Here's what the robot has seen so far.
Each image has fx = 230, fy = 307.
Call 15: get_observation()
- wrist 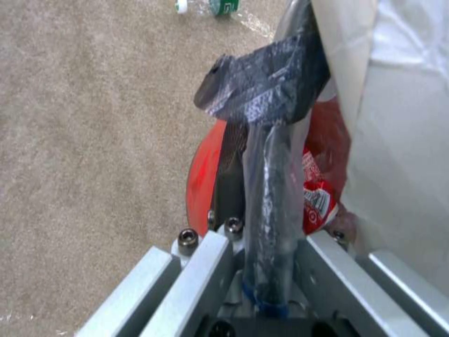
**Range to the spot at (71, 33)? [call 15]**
44.0 centimeters

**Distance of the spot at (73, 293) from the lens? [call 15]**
32.8 centimeters

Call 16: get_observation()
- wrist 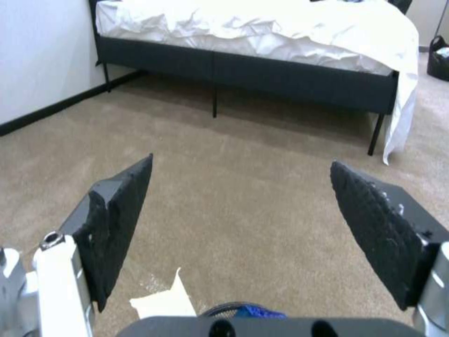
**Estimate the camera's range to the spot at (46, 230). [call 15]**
33.8 centimeters

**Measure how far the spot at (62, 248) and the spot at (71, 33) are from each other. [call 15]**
30.7 centimeters

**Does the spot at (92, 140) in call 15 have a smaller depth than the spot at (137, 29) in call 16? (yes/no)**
yes

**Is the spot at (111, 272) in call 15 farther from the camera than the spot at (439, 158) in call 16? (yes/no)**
no

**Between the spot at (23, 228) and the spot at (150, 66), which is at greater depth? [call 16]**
the spot at (150, 66)

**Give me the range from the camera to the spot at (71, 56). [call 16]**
159.4 centimeters

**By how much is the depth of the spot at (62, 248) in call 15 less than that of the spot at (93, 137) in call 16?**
99.6 centimeters

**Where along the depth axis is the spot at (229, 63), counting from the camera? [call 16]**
141.6 centimeters

